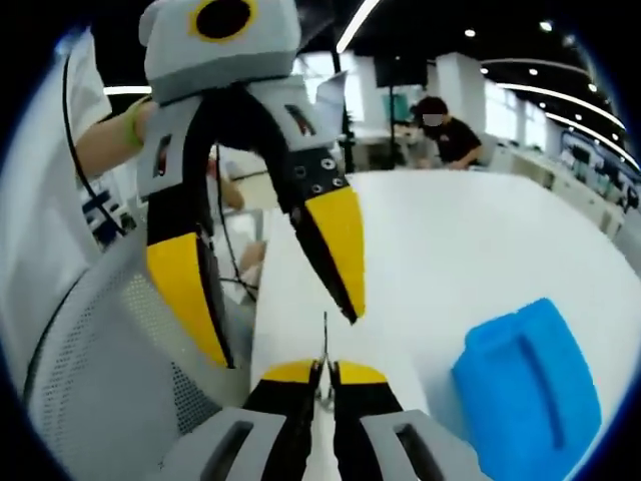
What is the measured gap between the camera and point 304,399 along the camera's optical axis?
64 millimetres

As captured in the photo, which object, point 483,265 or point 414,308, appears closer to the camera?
point 414,308

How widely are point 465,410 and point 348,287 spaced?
0.16m

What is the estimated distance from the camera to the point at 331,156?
0.08m

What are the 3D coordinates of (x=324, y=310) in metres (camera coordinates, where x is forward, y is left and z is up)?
(0.225, -0.001, -0.058)

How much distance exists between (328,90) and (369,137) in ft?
4.07

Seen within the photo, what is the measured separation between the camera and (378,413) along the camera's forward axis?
0.06 metres

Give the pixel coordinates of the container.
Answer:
(525, 390)

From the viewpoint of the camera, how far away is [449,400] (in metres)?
0.12

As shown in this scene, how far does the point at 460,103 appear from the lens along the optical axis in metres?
2.15

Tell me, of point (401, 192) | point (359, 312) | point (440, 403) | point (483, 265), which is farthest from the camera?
point (401, 192)

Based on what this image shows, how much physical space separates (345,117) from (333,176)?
77.2cm

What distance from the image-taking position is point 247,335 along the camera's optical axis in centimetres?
21.6

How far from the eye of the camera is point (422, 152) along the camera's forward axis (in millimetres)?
1748

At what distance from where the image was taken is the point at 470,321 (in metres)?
0.18

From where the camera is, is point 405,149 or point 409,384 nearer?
point 409,384

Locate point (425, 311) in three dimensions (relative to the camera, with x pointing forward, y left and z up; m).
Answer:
(0.204, -0.109, -0.058)

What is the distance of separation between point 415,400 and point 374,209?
34.8 cm
